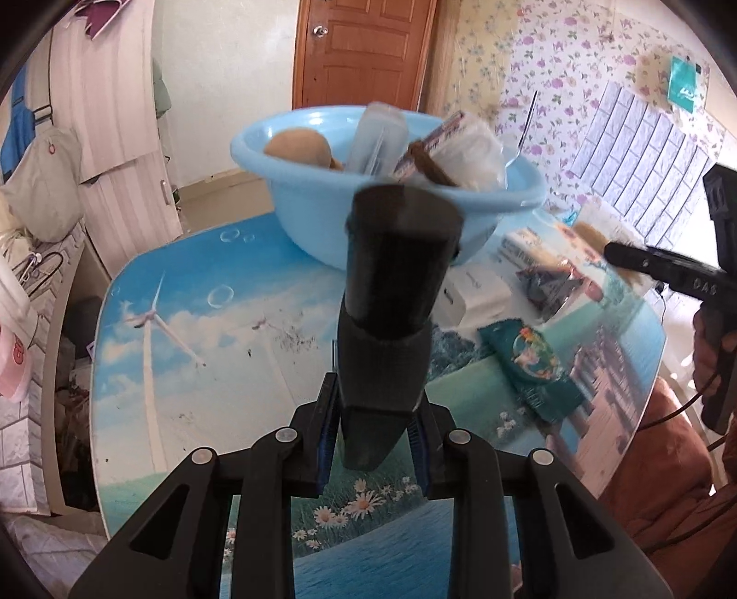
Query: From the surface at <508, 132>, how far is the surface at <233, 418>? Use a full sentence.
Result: The surface at <508, 132> and the surface at <233, 418> sit about 1787 mm from each other.
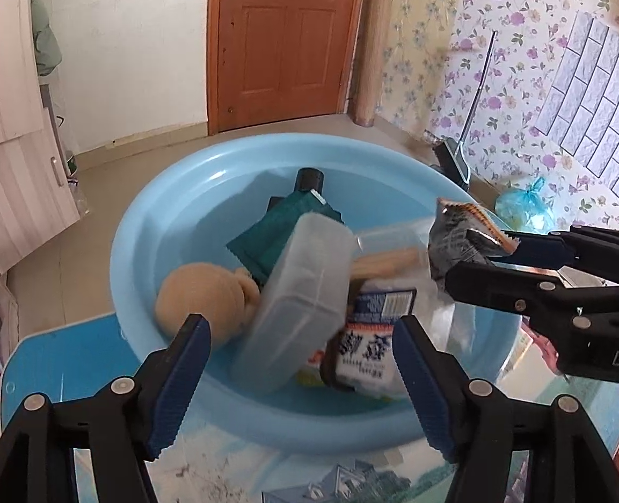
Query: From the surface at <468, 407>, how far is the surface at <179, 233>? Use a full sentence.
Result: The surface at <468, 407> and the surface at <179, 233> sit about 206 mm from each other.
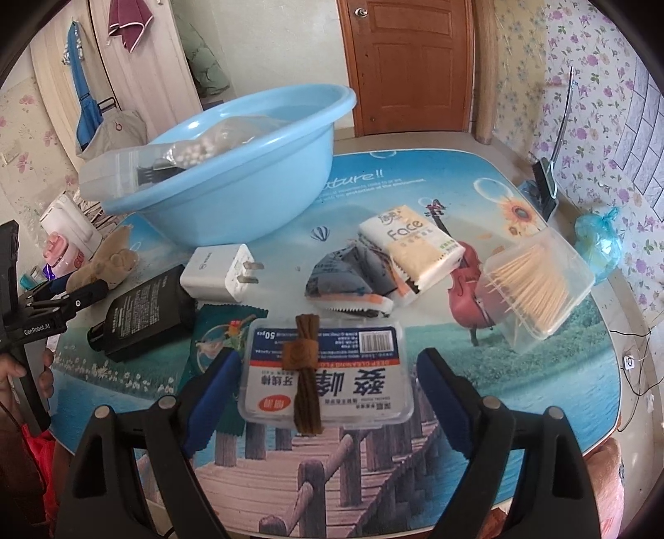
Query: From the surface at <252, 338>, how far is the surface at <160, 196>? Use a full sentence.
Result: The surface at <252, 338> and the surface at <160, 196> sit about 91 mm from each other.
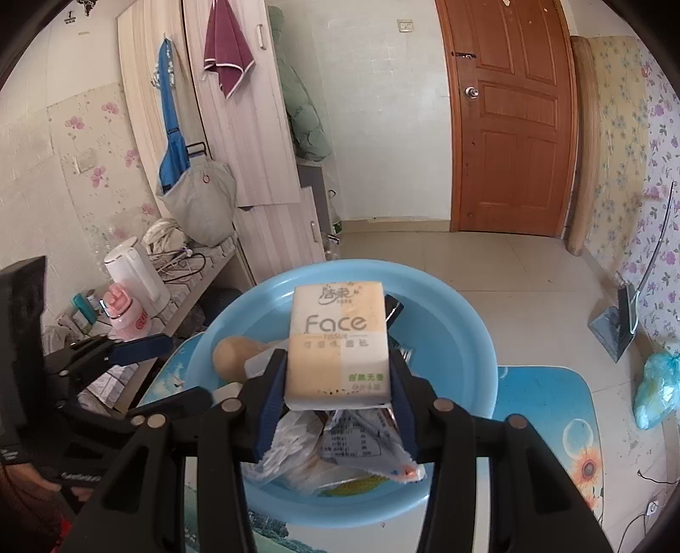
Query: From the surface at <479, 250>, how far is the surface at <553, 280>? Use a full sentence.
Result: The surface at <479, 250> and the surface at <553, 280> sit about 467 mm from each other.
